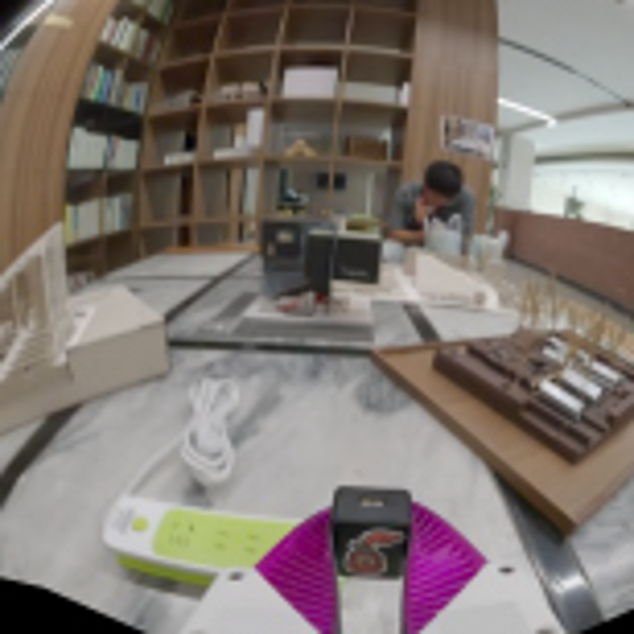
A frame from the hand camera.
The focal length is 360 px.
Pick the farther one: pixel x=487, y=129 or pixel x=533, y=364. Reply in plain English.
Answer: Pixel x=487, y=129 is more distant.
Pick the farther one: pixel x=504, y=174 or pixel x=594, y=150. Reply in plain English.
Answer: Pixel x=504, y=174 is more distant.
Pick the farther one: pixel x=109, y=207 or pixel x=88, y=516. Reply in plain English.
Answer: Pixel x=109, y=207 is more distant.
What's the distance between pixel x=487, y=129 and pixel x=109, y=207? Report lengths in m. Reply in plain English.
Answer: Approximately 2.98 m.
